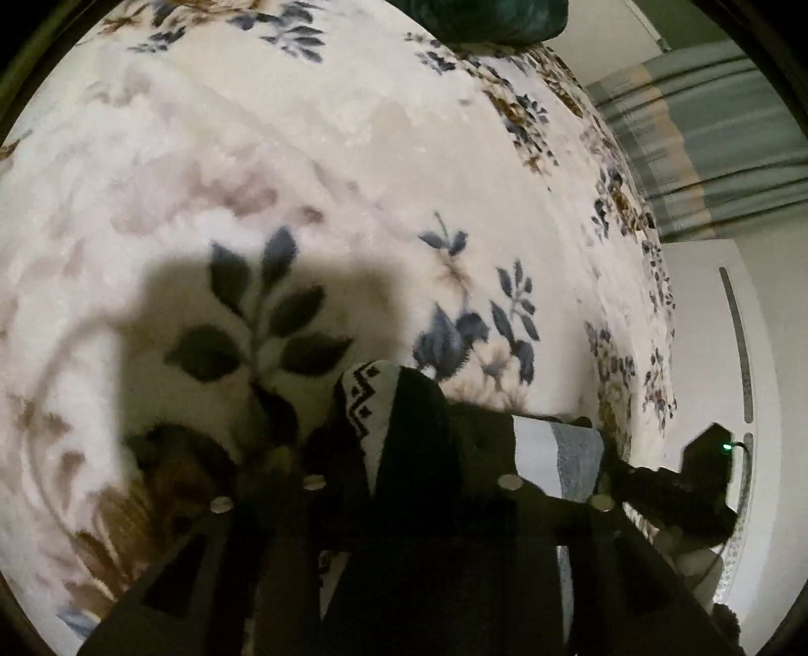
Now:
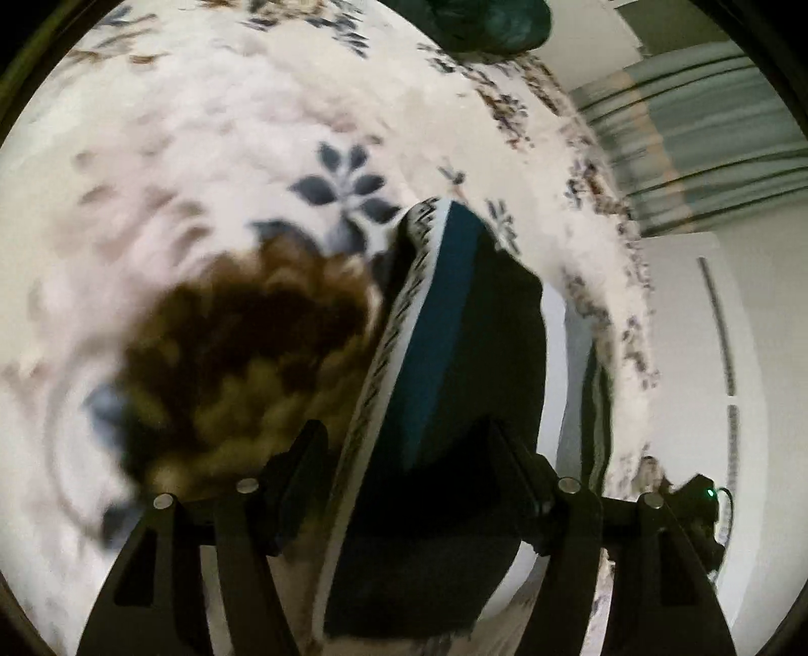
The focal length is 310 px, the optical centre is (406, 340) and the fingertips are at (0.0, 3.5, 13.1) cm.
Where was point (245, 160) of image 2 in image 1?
[98, 323]
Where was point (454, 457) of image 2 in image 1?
out of view
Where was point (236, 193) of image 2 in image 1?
[96, 386]
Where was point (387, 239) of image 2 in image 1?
[326, 406]
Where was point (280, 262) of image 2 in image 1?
[173, 494]
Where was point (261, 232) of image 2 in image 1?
[137, 456]
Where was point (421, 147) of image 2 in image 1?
[394, 205]
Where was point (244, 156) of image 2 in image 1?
[95, 315]
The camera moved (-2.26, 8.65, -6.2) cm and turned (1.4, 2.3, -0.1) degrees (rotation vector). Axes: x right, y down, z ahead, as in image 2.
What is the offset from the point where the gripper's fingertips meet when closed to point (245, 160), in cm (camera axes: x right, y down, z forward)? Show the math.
Same point in image 1: (98, 323)
Lens distortion: too large to triangulate
Estimated depth ~ 12.1 cm
Right of the camera ~ -8.1 cm
Down from the camera ~ -9.1 cm
From the fingertips = (right, down, depth) - fingertips = (-8.1, -9.1, 12.1) - (0.0, 3.5, 13.1) = (-8.1, -12.6, -1.0) cm
Is that point where the fingertips would close? no
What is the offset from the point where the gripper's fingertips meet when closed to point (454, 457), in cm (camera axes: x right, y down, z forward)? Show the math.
Same point in image 1: out of view, so can't triangulate
Estimated depth ~ 11.4 cm
Right of the camera ~ 1.9 cm
Down from the camera ~ 4.6 cm
From the fingertips = (right, down, depth) - fingertips = (1.9, 4.6, 11.4) - (0.0, 3.5, 13.1) = (1.9, 1.1, -1.7) cm
Is that point where the fingertips would close? yes
